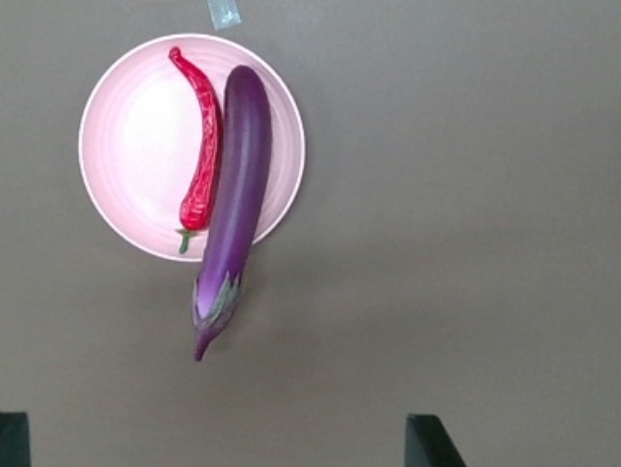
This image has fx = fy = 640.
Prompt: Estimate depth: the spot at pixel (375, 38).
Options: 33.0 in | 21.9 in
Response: 21.9 in

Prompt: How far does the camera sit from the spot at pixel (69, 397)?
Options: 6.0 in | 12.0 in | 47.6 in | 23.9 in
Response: 23.9 in

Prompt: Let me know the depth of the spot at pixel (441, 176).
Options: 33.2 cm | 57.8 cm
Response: 57.8 cm

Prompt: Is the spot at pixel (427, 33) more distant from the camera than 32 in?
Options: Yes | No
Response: No

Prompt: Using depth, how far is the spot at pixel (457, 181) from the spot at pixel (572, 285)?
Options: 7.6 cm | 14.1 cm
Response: 14.1 cm

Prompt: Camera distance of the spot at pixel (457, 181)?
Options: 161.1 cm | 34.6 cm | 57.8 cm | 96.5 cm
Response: 57.8 cm

